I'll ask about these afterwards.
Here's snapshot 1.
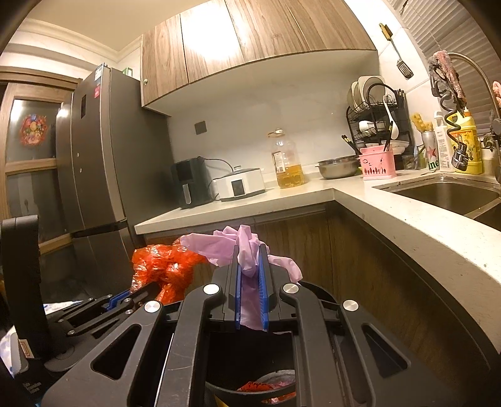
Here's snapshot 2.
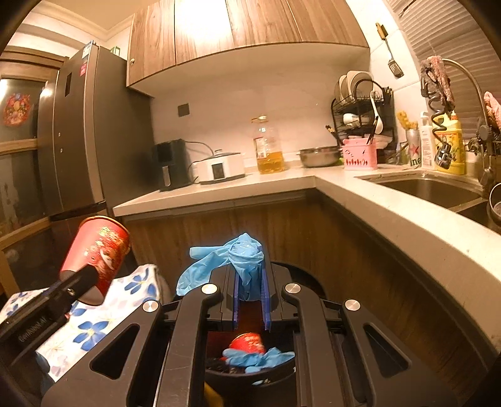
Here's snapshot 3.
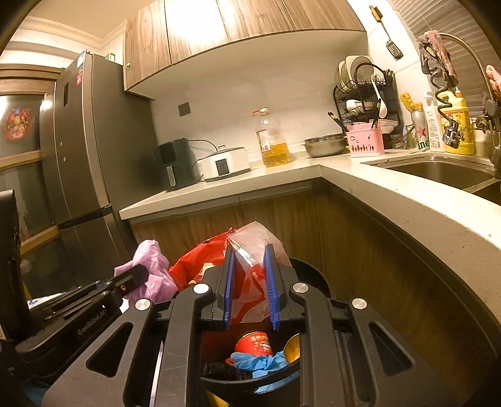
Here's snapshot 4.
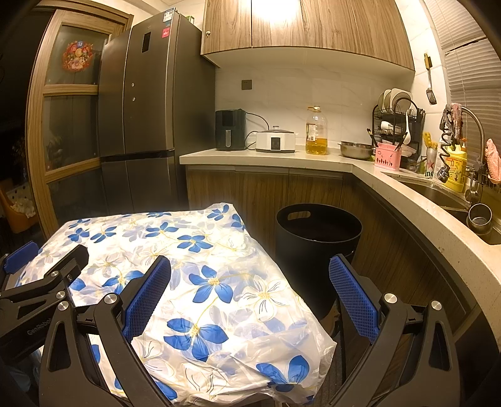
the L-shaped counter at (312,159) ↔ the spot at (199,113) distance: 85.1 centimetres
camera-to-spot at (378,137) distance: 121.6 centimetres
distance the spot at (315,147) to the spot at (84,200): 176.2 centimetres
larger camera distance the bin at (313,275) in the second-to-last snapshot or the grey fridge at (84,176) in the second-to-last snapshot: the grey fridge
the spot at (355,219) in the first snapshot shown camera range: 54.3 centimetres
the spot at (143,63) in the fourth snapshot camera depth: 79.1 centimetres
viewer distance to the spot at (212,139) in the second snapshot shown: 126.4 centimetres
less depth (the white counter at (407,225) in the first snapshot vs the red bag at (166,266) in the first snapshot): the red bag
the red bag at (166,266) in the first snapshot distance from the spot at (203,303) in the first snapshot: 12.4 centimetres
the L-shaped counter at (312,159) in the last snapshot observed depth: 94.3 centimetres
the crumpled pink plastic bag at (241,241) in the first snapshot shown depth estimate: 12.8 centimetres
